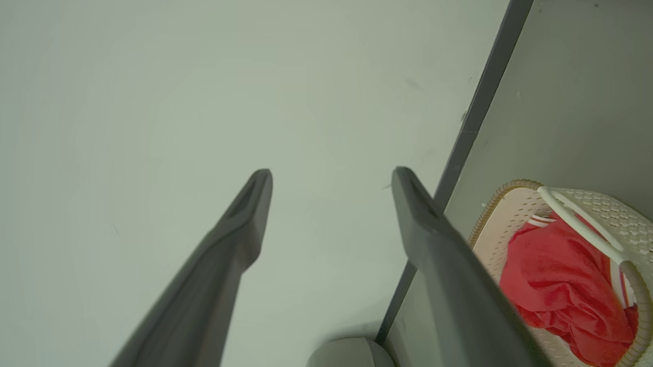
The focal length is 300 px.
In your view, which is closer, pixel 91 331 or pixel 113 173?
pixel 113 173

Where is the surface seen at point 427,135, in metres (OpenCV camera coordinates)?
(0.219, -0.103, 0.663)

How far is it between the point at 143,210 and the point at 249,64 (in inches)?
15.82

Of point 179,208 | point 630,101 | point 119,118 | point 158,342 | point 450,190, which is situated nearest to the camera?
point 158,342

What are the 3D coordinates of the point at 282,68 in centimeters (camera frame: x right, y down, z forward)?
(-7.5, -19.8, 51.1)

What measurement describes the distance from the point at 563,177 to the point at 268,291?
78.1cm

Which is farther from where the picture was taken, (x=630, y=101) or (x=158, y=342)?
(x=630, y=101)

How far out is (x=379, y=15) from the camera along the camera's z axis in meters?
0.483

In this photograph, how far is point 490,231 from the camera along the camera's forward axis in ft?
1.548

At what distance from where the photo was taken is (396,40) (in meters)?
0.516

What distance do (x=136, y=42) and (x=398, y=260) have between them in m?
0.845

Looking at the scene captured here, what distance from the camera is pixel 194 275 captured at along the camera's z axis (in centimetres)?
6.8

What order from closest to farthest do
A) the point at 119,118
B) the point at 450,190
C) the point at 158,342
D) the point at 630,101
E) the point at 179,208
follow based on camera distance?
the point at 158,342 → the point at 630,101 → the point at 119,118 → the point at 179,208 → the point at 450,190

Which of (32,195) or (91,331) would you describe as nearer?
(32,195)

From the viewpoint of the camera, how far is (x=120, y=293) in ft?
2.620

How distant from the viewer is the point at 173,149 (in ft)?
1.869

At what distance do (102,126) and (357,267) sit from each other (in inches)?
28.79

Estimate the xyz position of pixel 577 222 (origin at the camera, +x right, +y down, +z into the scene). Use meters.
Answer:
(0.246, 0.038, 0.301)

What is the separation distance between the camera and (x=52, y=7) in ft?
1.268

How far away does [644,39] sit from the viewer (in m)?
0.367

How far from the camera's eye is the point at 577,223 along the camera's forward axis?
0.989 feet

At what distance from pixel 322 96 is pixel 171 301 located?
0.530 meters

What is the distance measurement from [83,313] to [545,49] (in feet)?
4.078
